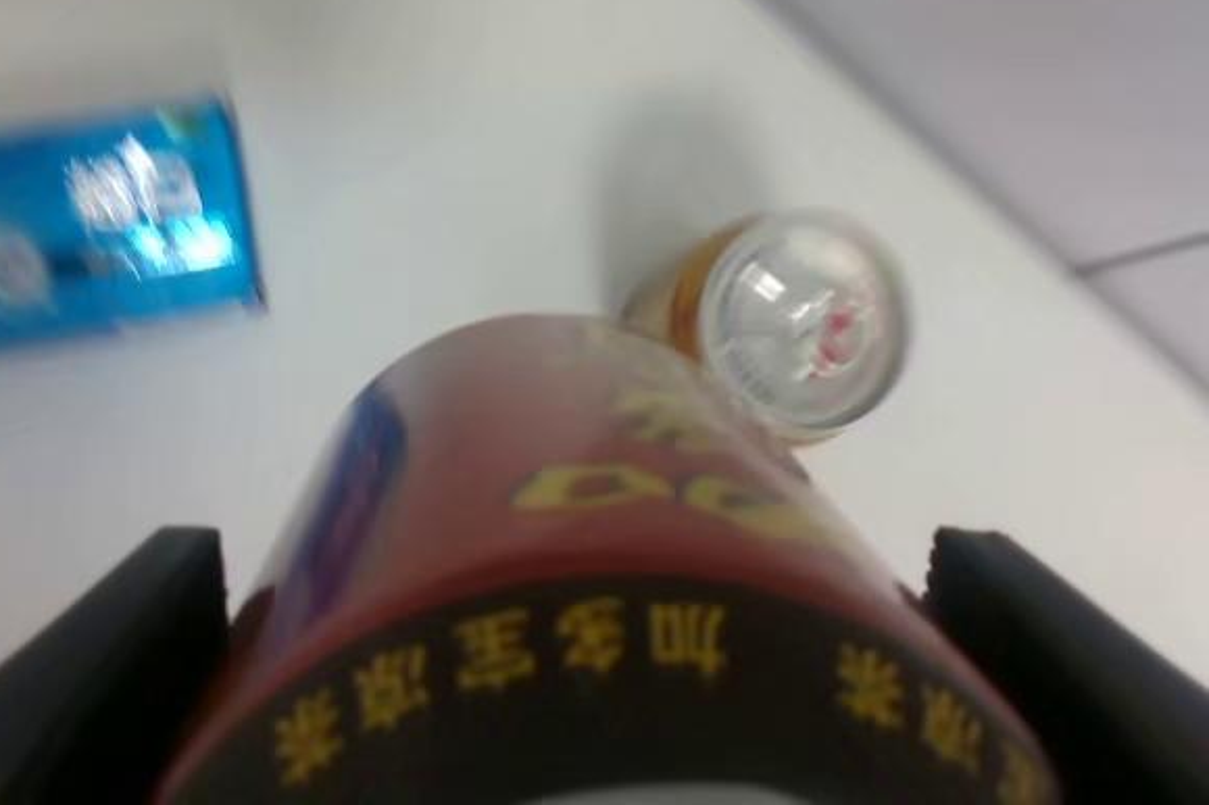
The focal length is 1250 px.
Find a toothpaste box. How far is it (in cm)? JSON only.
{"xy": [94, 222], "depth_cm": 35.9}
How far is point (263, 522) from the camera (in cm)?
39.0
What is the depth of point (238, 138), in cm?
40.0
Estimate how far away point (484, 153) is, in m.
0.415
